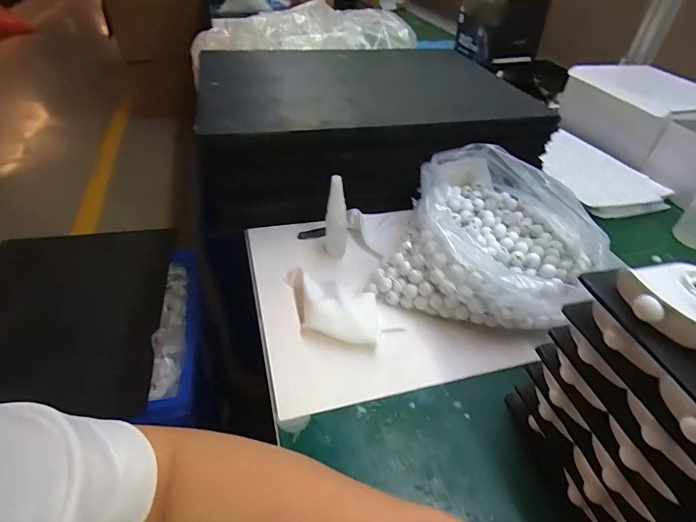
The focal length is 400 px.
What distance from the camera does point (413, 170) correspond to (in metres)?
0.557

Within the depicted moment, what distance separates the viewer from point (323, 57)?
28.84 inches

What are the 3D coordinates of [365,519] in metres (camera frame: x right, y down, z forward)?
(0.011, 0.158, 0.246)

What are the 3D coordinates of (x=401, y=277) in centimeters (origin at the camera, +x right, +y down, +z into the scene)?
(6.1, 1.9, 46.1)

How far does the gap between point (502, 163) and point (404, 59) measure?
384 millimetres

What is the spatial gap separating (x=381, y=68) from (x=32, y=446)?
30.22 inches

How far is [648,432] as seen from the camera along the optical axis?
0.781 ft

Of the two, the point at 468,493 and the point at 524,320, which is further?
the point at 524,320

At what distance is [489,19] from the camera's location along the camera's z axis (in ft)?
3.849

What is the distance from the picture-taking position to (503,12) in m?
1.132

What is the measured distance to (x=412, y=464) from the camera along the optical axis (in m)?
0.334

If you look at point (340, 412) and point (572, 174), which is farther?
point (572, 174)

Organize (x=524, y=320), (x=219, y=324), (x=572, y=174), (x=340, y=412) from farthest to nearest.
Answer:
(x=219, y=324), (x=572, y=174), (x=524, y=320), (x=340, y=412)

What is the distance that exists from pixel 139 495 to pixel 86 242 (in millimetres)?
799

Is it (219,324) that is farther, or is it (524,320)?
(219,324)

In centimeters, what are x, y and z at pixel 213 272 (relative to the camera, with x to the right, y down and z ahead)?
(-33.2, 2.9, 100.1)

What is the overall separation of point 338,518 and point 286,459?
57 millimetres

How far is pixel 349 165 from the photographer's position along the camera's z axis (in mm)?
540

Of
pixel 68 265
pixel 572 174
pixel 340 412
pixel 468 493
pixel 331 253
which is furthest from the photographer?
pixel 68 265

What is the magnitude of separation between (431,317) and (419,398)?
0.346ft

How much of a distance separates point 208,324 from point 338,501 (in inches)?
36.40

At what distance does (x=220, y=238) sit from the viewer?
92.7cm

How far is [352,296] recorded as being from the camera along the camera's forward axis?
0.461 meters
